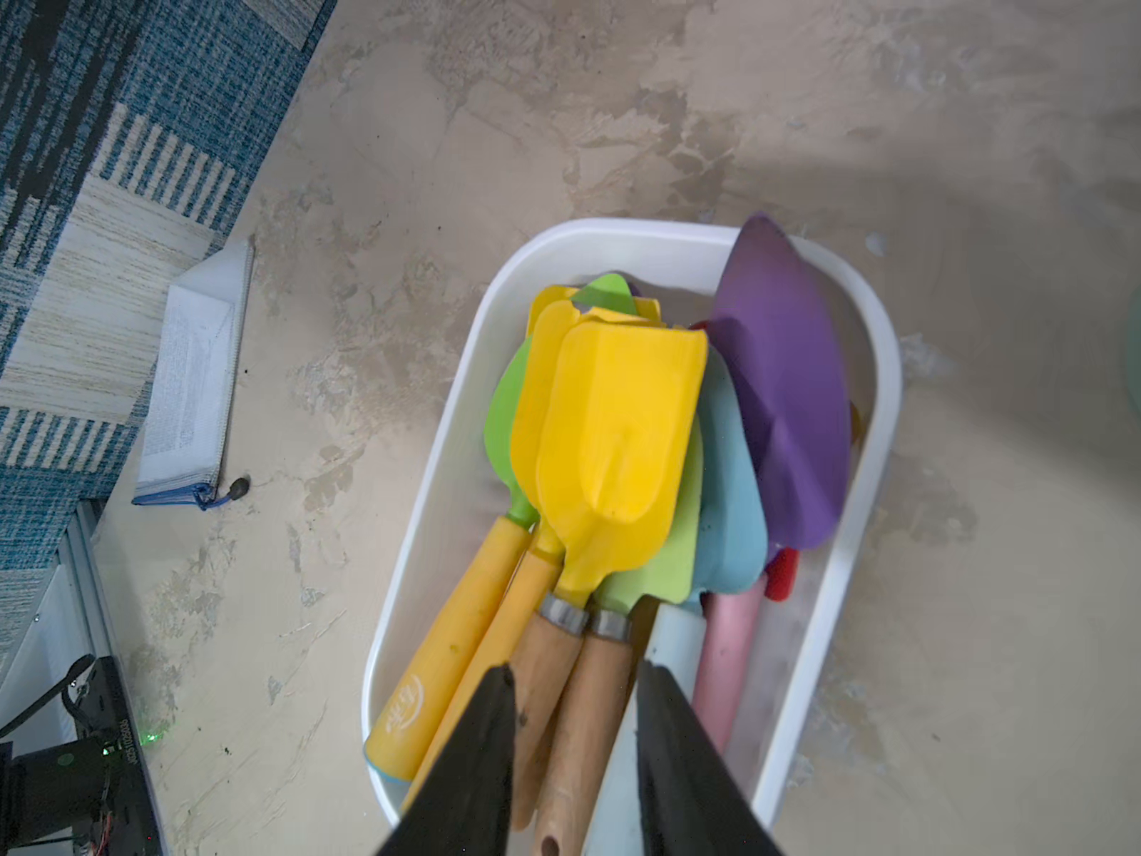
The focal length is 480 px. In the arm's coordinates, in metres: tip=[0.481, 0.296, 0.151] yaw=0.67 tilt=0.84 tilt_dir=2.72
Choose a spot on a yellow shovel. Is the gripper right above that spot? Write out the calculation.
Yellow shovel: pixel (625, 423)
Going straight down, the gripper lands at: (686, 640)
Gap right in the image ~ -0.015 m
Gap up in the image ~ 0.071 m
Image right, in the arm's axes = (cos(yaw), sin(yaw)) = (cos(0.67), sin(0.67)) = (0.784, 0.621)
Image up, in the arm's axes = (-sin(yaw), cos(yaw)) = (-0.621, 0.784)
Move = gap right * image right + gap up * image up = -0.015 * (0.784, 0.621) + 0.071 * (-0.621, 0.784) = (-0.056, 0.046) m
Goal = tip + move = (0.481, 0.296) + (-0.056, 0.046) = (0.425, 0.342) m
Distance to move = sqrt((-0.056)**2 + 0.046**2) = 0.072 m
Lined up (within 0.02 m)? 0.072 >= 0.02, so no
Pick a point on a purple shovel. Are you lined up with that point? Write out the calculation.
Purple shovel: pixel (781, 386)
Going straight down, the gripper lands at: (686, 640)
Gap right in the image ~ 0.039 m
Gap up in the image ~ 0.076 m
Image right, in the arm's axes = (cos(yaw), sin(yaw)) = (cos(0.67), sin(0.67)) = (0.784, 0.621)
Image up, in the arm's axes = (-sin(yaw), cos(yaw)) = (-0.621, 0.784)
Move = gap right * image right + gap up * image up = 0.039 * (0.784, 0.621) + 0.076 * (-0.621, 0.784) = (-0.017, 0.084) m
Goal = tip + move = (0.481, 0.296) + (-0.017, 0.084) = (0.464, 0.380) m
Distance to move = sqrt((-0.017)**2 + 0.084**2) = 0.086 m
Lined up (within 0.02 m)? 0.086 >= 0.02, so no
